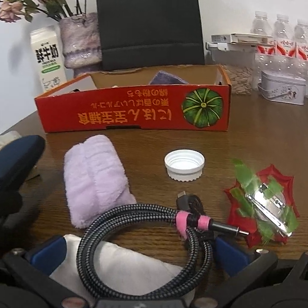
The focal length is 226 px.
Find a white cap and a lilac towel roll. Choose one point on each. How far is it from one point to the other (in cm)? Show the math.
White cap: pixel (184, 165), depth ≈ 21.8 cm
Lilac towel roll: pixel (94, 177), depth ≈ 18.2 cm
Gap across the image ≈ 8.1 cm
Depth gap = 21.8 − 18.2 = 3.6 cm
Distance = √(gap across the image² + depth gap²) = √(8.1² + 3.6²) = 8.9 cm
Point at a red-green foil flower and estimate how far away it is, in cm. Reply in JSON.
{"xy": [264, 202], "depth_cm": 13.9}
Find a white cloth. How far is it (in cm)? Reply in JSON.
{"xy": [122, 268], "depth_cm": 14.0}
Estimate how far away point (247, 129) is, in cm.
30.9
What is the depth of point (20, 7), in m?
0.368
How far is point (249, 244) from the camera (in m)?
0.145
